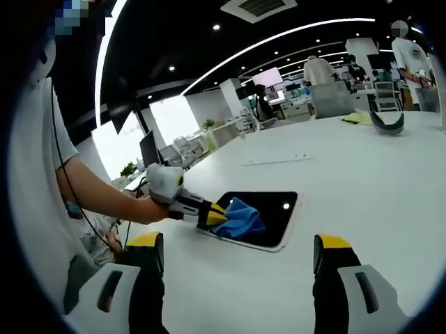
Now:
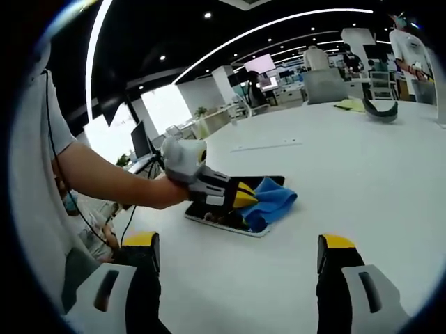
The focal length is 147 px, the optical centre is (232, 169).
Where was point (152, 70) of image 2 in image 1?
[162, 80]
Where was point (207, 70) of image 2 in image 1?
[215, 83]
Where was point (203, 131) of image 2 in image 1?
[210, 144]
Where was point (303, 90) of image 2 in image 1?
[310, 104]
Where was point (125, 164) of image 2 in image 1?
[131, 173]
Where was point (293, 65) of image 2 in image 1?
[299, 78]
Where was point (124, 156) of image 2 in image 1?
[131, 164]
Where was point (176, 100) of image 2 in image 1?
[185, 111]
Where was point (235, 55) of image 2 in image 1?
[243, 68]
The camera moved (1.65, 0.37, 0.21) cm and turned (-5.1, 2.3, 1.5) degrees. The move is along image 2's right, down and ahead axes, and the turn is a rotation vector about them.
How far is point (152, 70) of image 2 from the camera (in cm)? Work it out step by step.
Same point in image 1: (162, 80)
Lens distortion: too large to triangulate
Depth by eye ≈ 309.1 cm
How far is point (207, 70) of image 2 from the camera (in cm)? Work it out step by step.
Same point in image 1: (215, 83)
Lens distortion: too large to triangulate
Depth by eye ≈ 503.8 cm
